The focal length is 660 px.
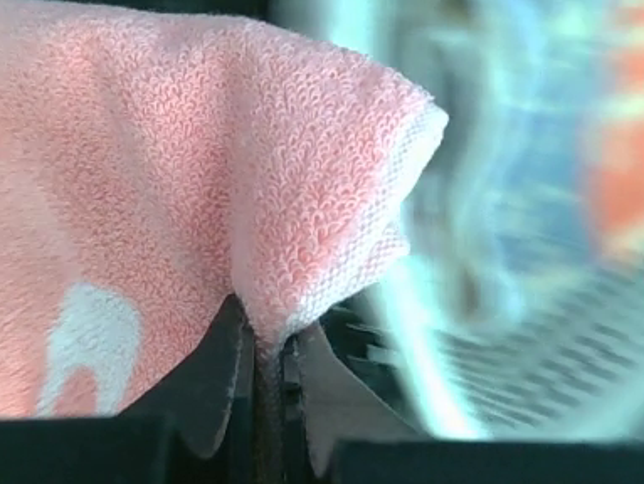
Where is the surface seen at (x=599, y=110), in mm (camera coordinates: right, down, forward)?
(103, -49, 249)

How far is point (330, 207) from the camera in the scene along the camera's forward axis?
0.356 feet

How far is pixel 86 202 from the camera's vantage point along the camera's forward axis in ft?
0.42

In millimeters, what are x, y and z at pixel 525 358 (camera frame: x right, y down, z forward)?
(80, 46, 264)

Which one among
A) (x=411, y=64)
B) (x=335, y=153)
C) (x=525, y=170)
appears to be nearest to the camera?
(x=335, y=153)

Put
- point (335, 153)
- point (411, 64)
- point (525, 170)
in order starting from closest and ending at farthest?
point (335, 153)
point (411, 64)
point (525, 170)

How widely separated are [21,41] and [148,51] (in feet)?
0.09

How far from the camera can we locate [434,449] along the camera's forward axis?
0.04 m

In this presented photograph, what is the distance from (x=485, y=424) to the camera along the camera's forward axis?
0.832 ft

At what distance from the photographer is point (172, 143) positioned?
120mm

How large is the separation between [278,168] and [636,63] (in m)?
0.20

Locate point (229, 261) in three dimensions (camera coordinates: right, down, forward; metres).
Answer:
(-0.017, 0.004, 0.120)

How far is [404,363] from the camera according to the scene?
22.6 centimetres

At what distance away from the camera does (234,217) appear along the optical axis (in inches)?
4.60

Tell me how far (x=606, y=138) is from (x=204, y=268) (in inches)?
7.61

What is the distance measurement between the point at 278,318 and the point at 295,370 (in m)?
0.01

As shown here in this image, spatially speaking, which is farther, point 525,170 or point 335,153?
point 525,170

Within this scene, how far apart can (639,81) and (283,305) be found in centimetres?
21.1

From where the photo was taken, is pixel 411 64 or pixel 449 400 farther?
pixel 449 400

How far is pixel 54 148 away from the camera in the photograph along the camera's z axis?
12.7 centimetres

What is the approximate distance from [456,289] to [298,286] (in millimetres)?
138

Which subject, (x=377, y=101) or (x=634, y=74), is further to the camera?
(x=634, y=74)

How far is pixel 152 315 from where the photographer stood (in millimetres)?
126
